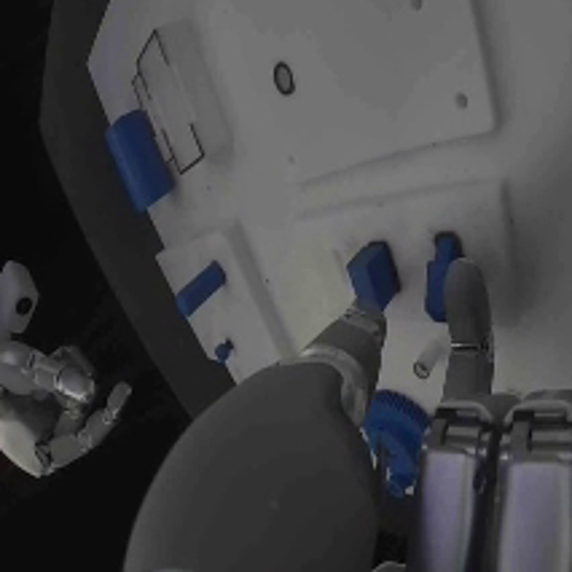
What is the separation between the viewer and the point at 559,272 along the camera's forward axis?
0.11 meters

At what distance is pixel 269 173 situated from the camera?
0.21m

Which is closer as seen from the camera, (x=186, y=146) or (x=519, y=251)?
(x=519, y=251)

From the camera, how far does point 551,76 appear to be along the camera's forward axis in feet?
0.29

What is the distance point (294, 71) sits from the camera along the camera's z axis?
0.15 meters

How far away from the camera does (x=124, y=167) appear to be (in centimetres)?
27.4

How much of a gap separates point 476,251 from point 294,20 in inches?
4.23

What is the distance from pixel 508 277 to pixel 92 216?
1.968ft

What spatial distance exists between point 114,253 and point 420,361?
0.52 m

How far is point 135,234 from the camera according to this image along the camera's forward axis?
44.3cm

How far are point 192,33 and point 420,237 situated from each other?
0.16 m

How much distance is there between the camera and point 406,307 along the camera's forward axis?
0.17 metres

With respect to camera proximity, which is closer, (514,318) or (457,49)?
(457,49)

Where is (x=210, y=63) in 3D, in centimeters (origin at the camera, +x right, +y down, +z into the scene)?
(-4.8, -10.2, 20.4)

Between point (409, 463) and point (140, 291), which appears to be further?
point (140, 291)

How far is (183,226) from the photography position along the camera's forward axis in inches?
12.61

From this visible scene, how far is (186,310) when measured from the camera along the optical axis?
0.850 feet

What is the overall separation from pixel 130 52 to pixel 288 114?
179 mm

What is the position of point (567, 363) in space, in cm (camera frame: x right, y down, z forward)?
(11.9, 2.4, 12.2)

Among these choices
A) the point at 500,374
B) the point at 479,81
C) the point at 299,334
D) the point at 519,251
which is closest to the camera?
the point at 479,81

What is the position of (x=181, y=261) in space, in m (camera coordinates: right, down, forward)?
(-0.092, -0.018, 0.324)

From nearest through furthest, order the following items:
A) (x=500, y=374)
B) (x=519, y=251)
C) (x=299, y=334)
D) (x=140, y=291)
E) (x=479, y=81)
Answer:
(x=479, y=81) < (x=519, y=251) < (x=500, y=374) < (x=299, y=334) < (x=140, y=291)

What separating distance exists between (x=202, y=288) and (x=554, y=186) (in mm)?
223
